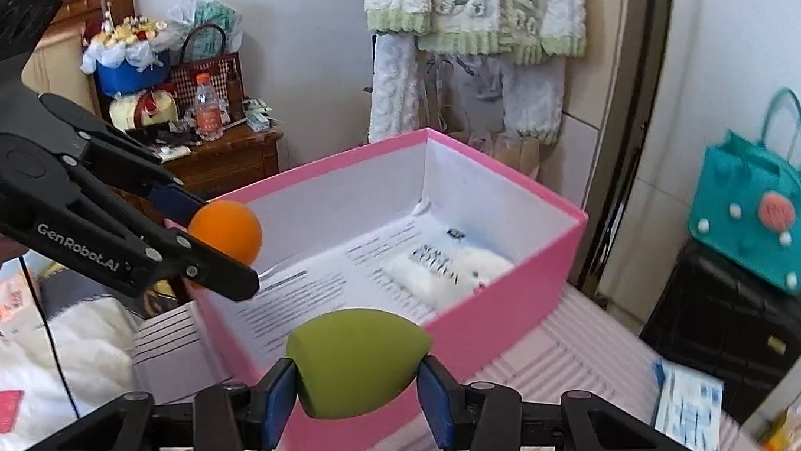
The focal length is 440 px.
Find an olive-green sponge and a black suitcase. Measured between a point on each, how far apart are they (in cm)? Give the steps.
Olive-green sponge: pixel (358, 356), depth ≈ 13.9 cm
Black suitcase: pixel (719, 319), depth ≈ 64.2 cm
Difference across the image ≈ 71.9 cm
Depth difference = 64.2 - 13.9 = 50.3 cm
Distance = √(difference across the image² + depth difference²) = √(71.9² + 50.3²) = 87.7 cm
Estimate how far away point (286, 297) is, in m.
0.41
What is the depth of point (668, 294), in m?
0.74
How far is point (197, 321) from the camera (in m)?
0.40
